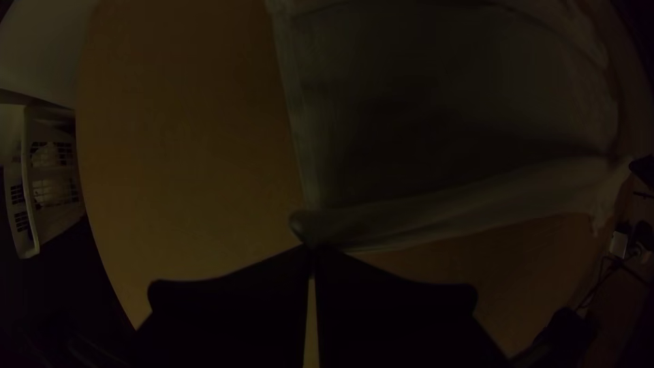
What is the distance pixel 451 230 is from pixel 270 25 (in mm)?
226

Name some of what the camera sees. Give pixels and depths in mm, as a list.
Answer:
- t-shirt (437, 212): 157 mm

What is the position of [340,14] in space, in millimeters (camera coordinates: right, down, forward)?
(23, -143, 156)

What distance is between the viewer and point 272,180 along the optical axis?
178 mm

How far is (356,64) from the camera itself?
6.36 inches

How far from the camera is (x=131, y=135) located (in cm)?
18.4

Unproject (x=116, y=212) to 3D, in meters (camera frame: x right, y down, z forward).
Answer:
(-0.217, 0.028, 0.194)

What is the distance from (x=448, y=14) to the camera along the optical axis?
5.72 inches

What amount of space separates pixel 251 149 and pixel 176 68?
0.378 ft

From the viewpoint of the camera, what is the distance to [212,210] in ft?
0.605

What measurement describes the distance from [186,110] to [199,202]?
82mm

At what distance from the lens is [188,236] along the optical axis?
18.9 centimetres

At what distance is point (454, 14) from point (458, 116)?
106mm

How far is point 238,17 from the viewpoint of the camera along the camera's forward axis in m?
0.166

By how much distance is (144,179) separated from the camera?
18.7cm
